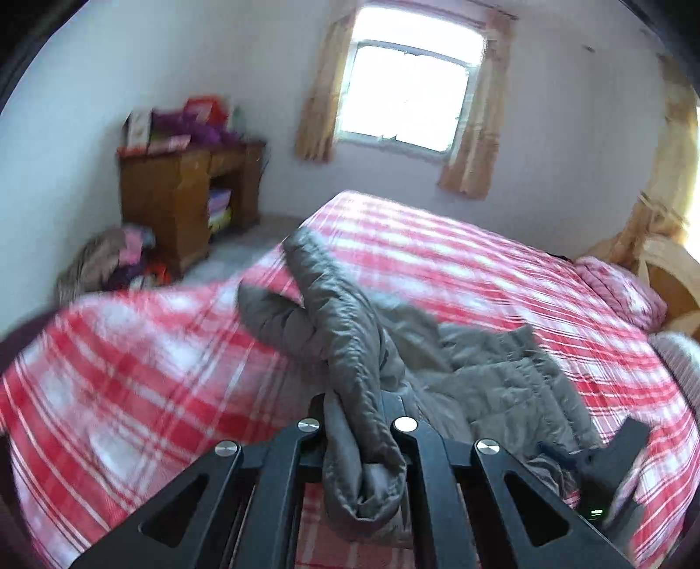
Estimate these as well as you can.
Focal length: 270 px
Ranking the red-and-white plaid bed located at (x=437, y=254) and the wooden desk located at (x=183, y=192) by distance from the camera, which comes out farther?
That's the wooden desk.
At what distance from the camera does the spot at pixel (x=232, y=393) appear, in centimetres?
It's 28.0 cm away.
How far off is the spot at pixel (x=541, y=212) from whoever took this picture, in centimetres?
I'd say 187.4 cm.
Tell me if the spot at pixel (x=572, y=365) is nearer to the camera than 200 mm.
nope
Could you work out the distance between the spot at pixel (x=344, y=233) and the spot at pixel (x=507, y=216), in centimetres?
Somewhere around 186.7 cm.
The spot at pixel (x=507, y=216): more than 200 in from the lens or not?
nope
